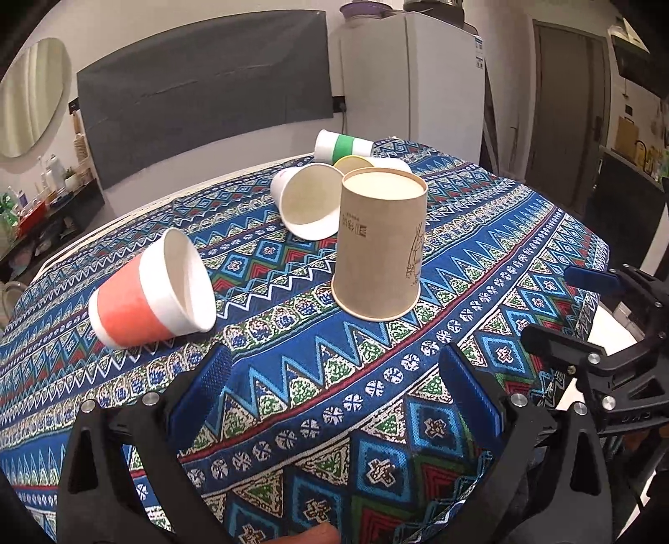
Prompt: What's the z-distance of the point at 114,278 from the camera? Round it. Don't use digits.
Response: Thirteen centimetres.

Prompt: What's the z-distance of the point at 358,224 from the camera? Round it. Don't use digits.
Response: Fourteen centimetres.

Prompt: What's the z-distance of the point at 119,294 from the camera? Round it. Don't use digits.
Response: Thirteen centimetres.

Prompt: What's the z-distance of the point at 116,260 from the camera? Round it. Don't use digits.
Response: Twenty-seven centimetres.

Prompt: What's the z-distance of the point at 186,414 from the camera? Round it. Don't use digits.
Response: Seven centimetres.

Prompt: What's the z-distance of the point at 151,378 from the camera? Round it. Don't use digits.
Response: Fourteen centimetres.

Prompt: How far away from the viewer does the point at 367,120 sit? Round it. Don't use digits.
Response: One hundred two centimetres.

